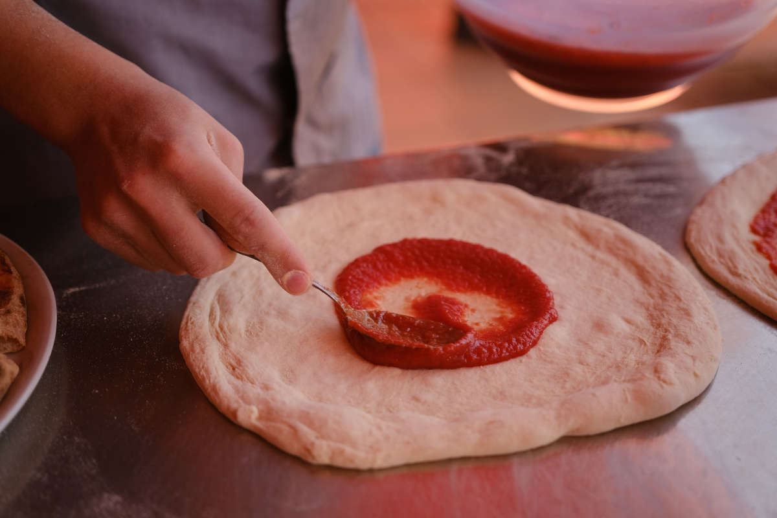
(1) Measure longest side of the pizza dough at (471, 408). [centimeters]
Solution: approx. 29.8cm
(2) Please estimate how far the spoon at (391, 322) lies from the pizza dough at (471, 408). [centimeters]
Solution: approx. 7.2cm
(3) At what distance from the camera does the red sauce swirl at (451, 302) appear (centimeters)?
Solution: approx. 61.0cm
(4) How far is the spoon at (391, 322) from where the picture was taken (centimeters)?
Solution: approx. 58.6cm
